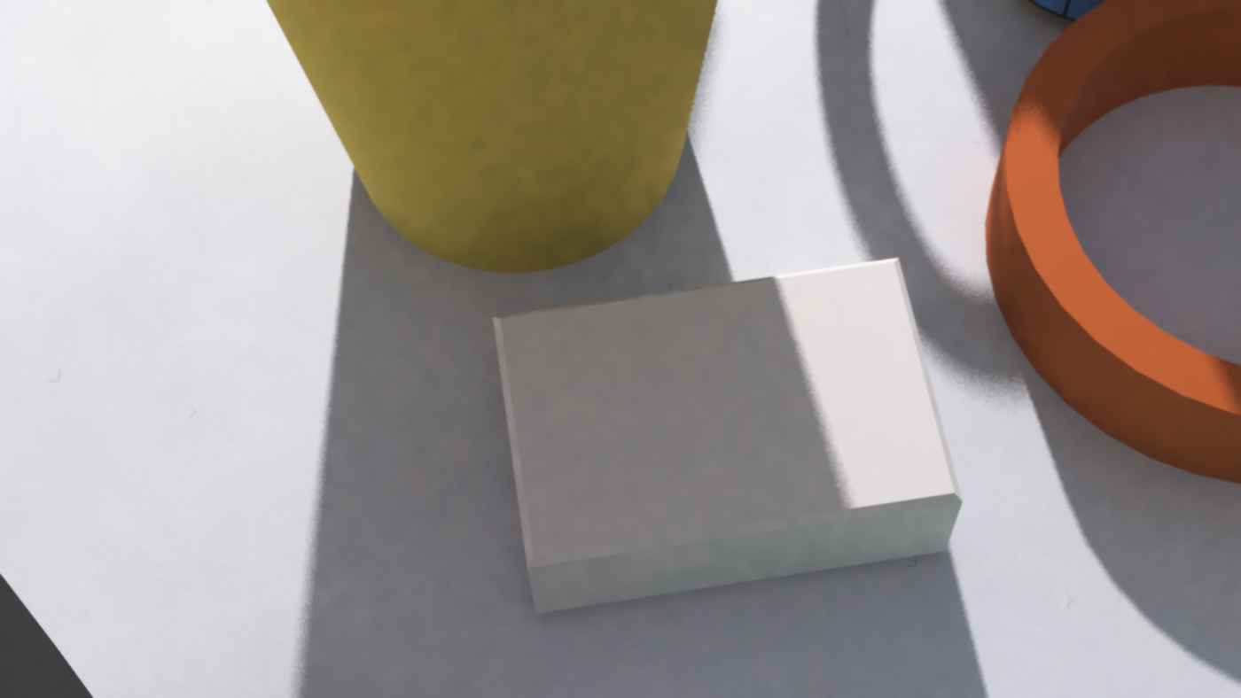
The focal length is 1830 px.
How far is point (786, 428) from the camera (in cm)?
29.7
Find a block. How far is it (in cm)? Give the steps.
Position in the image: (723, 435)
Endpoints: (513, 465), (935, 401)
Apparent size = sqrt((935 - 513)^2 + (465 - 401)^2) = 427 px
Physical size: about 6.9 cm
Distance from the camera = focal length * physical size / apparent size = 1830 * 6.9 / 427 = 29.6 cm
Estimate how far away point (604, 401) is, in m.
0.300
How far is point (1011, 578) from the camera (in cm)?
30.8
